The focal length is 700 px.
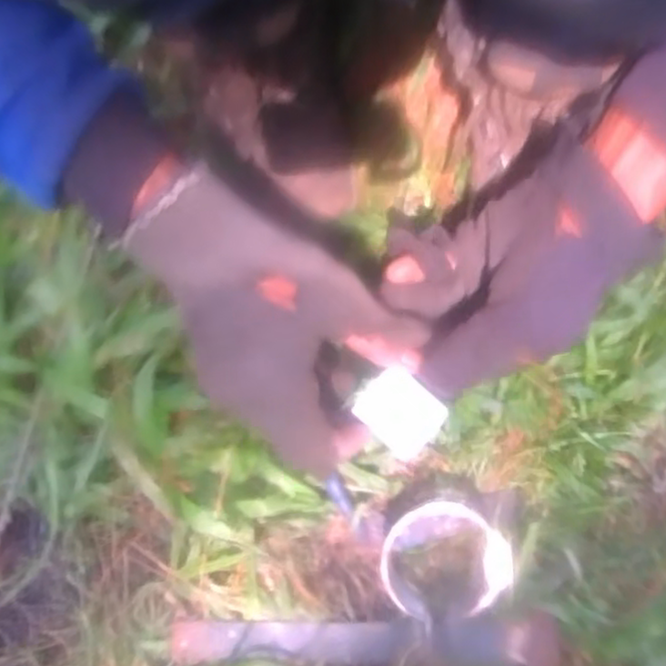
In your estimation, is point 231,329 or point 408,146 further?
point 408,146

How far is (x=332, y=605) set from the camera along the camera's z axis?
1.711 feet

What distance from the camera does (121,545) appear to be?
535 millimetres

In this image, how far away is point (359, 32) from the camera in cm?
58.5

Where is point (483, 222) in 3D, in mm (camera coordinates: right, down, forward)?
(93, -67, 421)

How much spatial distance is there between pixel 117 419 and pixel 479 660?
0.30 metres

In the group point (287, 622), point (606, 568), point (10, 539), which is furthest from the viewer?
point (10, 539)

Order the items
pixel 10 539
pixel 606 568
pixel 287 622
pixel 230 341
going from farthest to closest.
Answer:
1. pixel 10 539
2. pixel 287 622
3. pixel 606 568
4. pixel 230 341

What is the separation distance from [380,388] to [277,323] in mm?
81

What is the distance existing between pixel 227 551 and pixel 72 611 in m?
0.12

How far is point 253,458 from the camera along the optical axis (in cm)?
51.1

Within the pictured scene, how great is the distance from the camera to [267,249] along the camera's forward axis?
37.2 centimetres

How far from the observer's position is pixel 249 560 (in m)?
0.51

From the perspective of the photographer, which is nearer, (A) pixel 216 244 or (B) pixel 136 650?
(A) pixel 216 244

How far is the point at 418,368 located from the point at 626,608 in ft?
0.79

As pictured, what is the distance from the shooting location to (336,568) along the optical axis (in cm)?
52.9

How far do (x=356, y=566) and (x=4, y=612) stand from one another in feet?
0.87

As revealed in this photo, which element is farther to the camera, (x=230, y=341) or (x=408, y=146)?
(x=408, y=146)

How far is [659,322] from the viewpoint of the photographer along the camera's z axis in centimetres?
47.9

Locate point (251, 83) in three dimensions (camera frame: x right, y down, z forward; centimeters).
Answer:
(-5.2, -16.8, 49.2)

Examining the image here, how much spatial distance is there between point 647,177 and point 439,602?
0.33 meters

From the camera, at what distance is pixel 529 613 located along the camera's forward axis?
0.49m

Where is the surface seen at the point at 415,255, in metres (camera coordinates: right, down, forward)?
(0.052, -0.048, 0.430)
